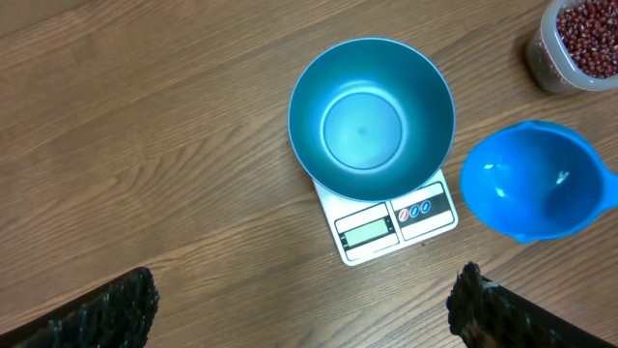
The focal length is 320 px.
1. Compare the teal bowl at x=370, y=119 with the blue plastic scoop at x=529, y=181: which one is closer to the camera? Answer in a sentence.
It looks like the blue plastic scoop is nearer.
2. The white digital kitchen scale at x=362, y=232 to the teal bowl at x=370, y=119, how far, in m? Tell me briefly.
Approximately 0.138 m.
